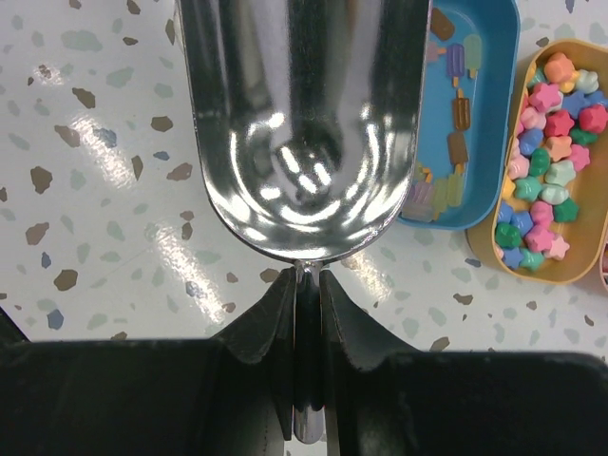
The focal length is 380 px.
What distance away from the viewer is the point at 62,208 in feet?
0.919

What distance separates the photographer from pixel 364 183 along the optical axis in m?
0.116

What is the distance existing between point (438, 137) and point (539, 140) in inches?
3.22

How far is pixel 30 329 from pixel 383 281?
282mm

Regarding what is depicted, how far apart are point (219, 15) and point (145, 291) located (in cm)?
24.7

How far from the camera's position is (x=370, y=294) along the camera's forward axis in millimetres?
323

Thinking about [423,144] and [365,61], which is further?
[423,144]

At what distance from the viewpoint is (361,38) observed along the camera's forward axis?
0.101 meters

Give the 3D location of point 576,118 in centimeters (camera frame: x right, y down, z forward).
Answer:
(22.8, -10.0, 31.8)

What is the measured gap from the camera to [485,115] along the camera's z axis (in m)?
0.307

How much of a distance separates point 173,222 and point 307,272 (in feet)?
0.670

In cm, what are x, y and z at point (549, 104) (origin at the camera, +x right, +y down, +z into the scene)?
(19.4, -10.5, 30.1)

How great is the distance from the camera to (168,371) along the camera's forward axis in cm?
3.3

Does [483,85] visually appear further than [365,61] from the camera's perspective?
Yes

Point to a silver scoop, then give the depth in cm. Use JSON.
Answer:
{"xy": [298, 124], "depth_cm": 11.2}

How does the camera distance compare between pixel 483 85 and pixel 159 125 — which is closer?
pixel 159 125

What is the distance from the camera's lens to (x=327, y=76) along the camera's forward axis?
4.15 inches

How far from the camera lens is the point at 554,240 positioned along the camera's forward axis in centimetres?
32.5
